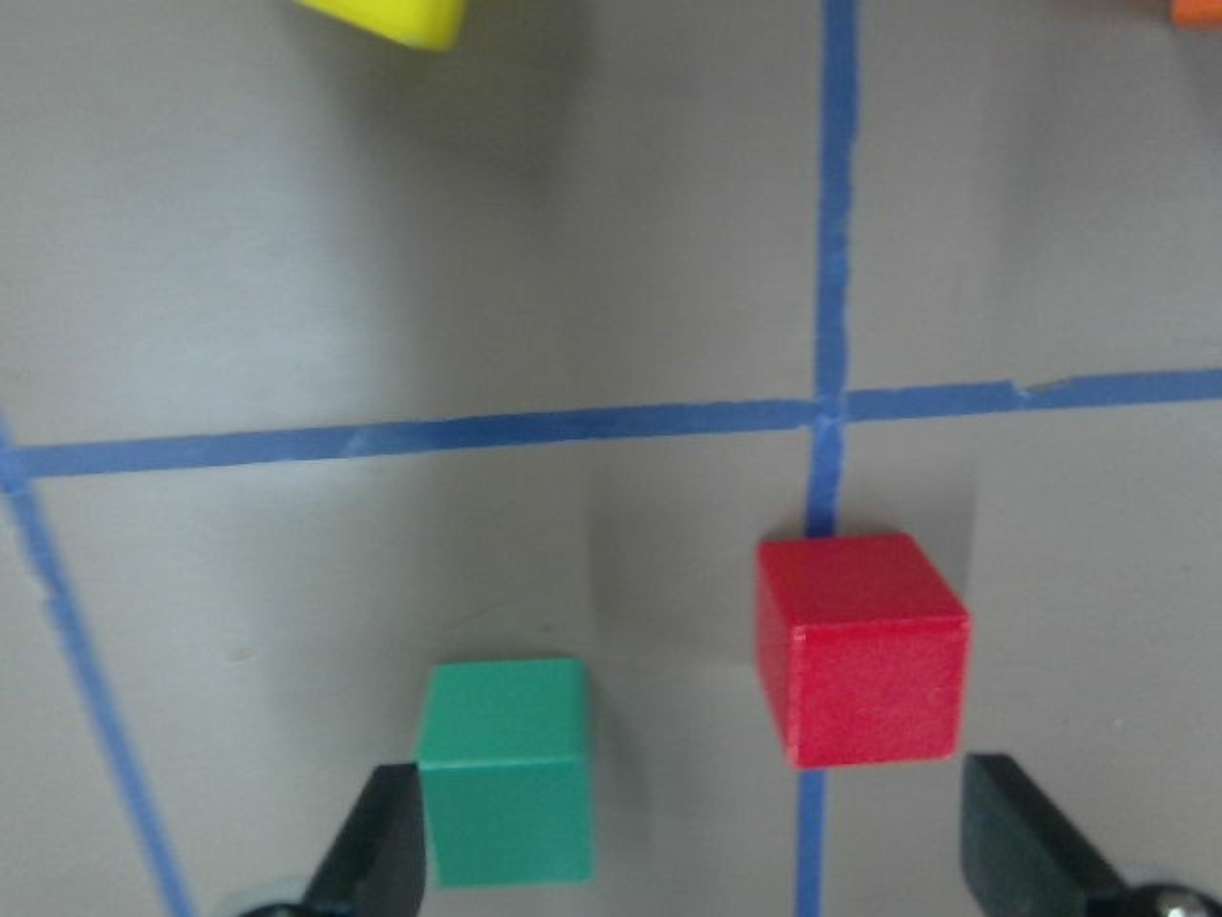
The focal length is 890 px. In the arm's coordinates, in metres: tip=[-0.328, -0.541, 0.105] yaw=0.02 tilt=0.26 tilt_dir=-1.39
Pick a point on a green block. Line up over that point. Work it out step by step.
Green block: at (503, 755)
Spot straight below the gripper: (640, 508)
Gap right in the picture ≈ -0.042 m
Gap up in the picture ≈ -0.055 m
Picture right, in the arm's axes = (cos(yaw), sin(yaw)) = (cos(0.02), sin(0.02)) = (1.000, 0.020)
Picture up, in the arm's axes = (-sin(yaw), cos(yaw)) = (-0.020, 1.000)
Move = gap right * picture right + gap up * picture up = -0.042 * (1.000, 0.020) + (-0.055) * (-0.020, 1.000) = (-0.041, -0.056) m
Goal = tip + move = (-0.328, -0.541) + (-0.041, -0.056) = (-0.369, -0.597) m
Distance to move = sqrt((-0.041)^2 + (-0.056)^2) = 0.069 m
Lined up already (within 0.02 m)? 0.069 >= 0.02, so no
